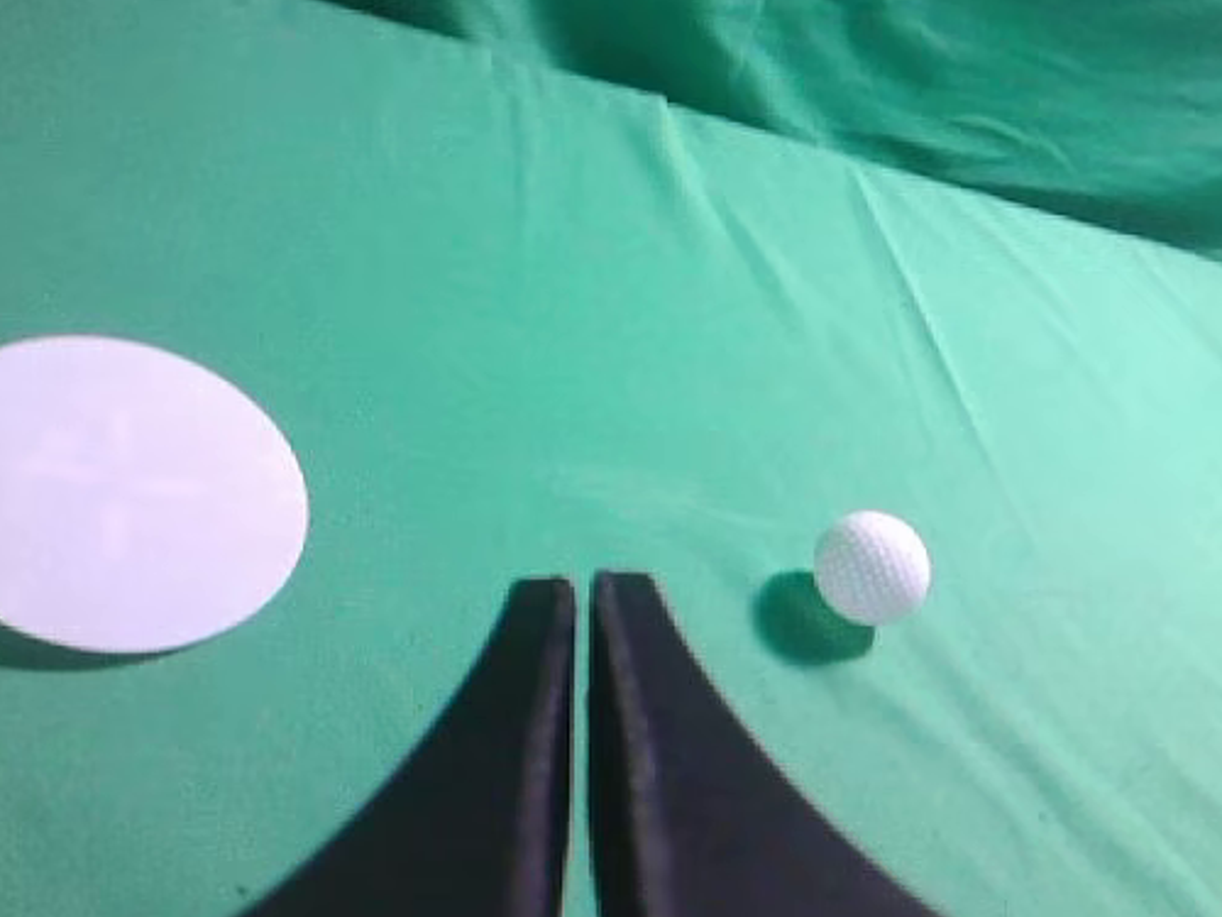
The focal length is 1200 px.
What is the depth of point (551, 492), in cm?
43.7
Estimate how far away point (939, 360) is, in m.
0.609
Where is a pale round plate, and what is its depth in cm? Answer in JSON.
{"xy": [94, 487], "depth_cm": 36.1}
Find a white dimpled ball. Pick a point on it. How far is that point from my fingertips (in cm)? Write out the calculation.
Where the fingertips would meet: pixel (591, 667), depth ≈ 12.0 cm
White dimpled ball: pixel (871, 556), depth ≈ 41.3 cm
Ahead = object depth - fingertip depth = 41.3 - 12.0 = 29.3 cm
Right of the fingertips ≈ 10.1 cm
Down from the fingertips ≈ 3.9 cm
Distance = √(ahead² + right² + down²) = √(29.3² + 10.1² + 3.9²) = 31.2 cm
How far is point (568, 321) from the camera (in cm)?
52.5
